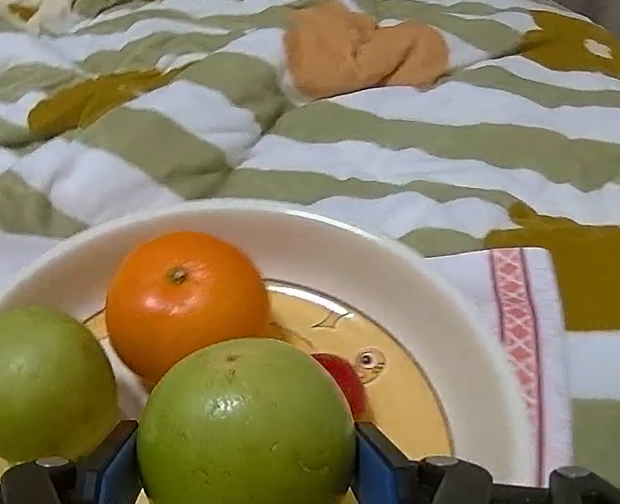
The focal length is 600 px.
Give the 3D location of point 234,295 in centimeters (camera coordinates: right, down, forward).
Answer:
(-2.5, 1.4, 19.6)

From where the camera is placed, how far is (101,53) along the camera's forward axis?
31.22 inches

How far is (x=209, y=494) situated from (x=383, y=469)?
3.4 centimetres

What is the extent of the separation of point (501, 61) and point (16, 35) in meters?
0.690

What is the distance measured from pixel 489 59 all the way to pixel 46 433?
2.514 ft

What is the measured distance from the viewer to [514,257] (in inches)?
11.30

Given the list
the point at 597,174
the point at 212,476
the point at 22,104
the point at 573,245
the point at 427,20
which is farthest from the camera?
the point at 427,20

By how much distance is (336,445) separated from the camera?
0.118 m

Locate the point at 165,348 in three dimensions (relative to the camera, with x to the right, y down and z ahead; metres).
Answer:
(-0.046, 0.031, 0.191)

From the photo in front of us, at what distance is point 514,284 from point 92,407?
7.64 inches

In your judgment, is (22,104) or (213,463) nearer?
(213,463)

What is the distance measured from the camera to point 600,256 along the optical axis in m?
0.401

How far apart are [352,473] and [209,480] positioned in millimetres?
32

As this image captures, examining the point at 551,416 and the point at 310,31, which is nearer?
the point at 551,416

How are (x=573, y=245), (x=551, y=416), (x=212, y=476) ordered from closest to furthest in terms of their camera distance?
(x=212, y=476) < (x=551, y=416) < (x=573, y=245)

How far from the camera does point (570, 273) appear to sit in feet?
1.310

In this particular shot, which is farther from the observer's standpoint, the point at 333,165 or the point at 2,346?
the point at 333,165

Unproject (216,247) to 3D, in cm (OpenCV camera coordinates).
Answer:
(-3.2, -0.2, 20.6)

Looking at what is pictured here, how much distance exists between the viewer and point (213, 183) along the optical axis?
603 millimetres

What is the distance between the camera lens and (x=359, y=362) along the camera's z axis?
0.225 metres

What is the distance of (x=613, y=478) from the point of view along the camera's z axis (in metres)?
0.325

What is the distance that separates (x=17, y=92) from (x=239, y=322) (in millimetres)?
664

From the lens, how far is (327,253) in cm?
24.0
